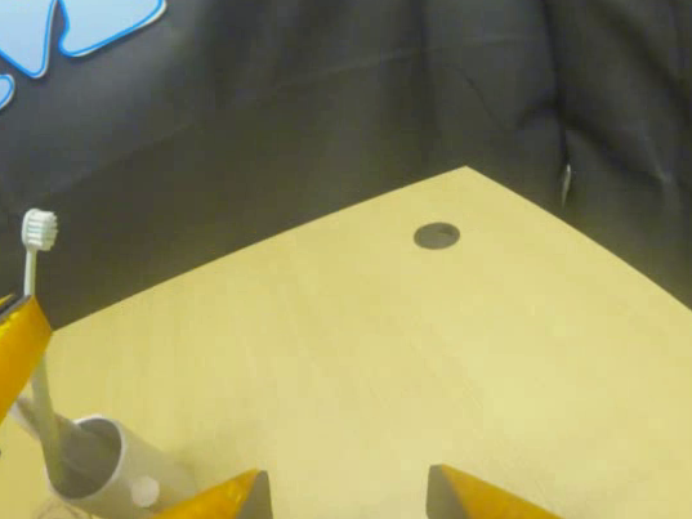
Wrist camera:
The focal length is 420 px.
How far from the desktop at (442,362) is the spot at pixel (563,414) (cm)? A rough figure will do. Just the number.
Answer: 12
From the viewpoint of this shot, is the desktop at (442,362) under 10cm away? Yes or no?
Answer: No
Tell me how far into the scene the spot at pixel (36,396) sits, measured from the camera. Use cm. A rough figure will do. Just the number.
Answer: 18
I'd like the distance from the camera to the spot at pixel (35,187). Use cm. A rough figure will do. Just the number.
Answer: 46
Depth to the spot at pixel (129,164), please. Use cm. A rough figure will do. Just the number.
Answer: 50
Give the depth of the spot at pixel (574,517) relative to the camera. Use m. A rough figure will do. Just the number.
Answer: 0.19
